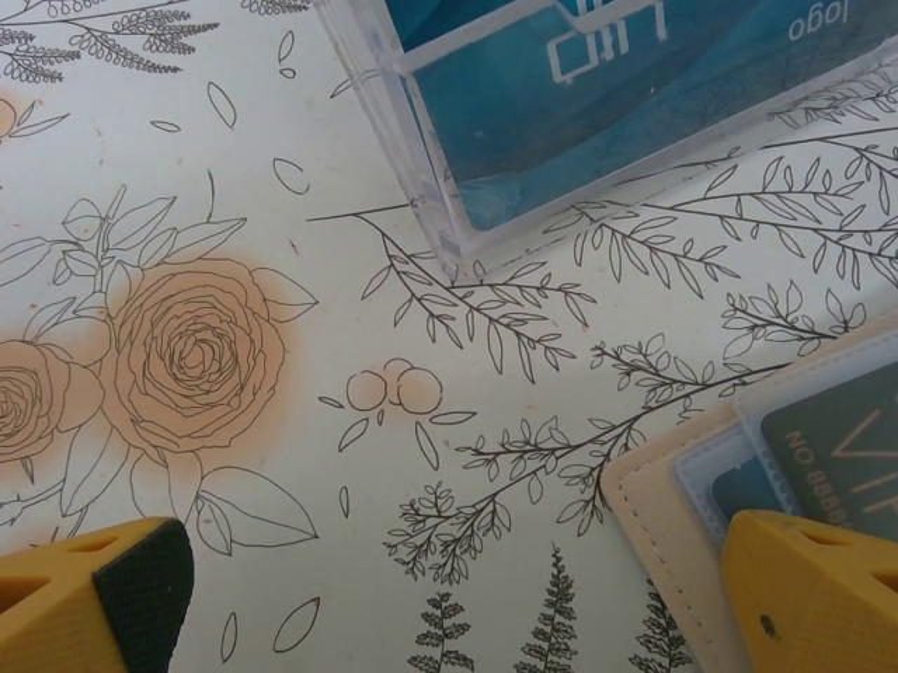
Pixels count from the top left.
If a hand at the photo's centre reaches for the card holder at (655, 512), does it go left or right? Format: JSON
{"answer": "right"}
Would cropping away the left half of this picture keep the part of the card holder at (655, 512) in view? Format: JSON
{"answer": "yes"}
